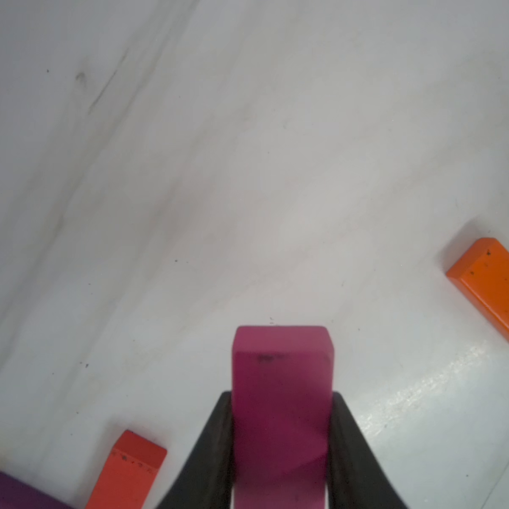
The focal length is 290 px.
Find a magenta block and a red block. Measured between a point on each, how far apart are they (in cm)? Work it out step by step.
Magenta block: pixel (283, 357), depth ≈ 7.6 cm
Red block: pixel (133, 463), depth ≈ 16.3 cm
Difference across the image ≈ 12.3 cm
Depth difference = 16.3 − 7.6 = 8.7 cm
Distance = √(difference across the image² + depth difference²) = √(12.3² + 8.7²) = 15.1 cm
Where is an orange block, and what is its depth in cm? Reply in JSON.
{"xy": [489, 276], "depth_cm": 15.6}
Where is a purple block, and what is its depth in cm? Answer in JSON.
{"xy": [3, 492], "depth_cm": 17.1}
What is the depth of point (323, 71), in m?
0.164
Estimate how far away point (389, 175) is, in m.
0.167
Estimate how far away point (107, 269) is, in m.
0.171
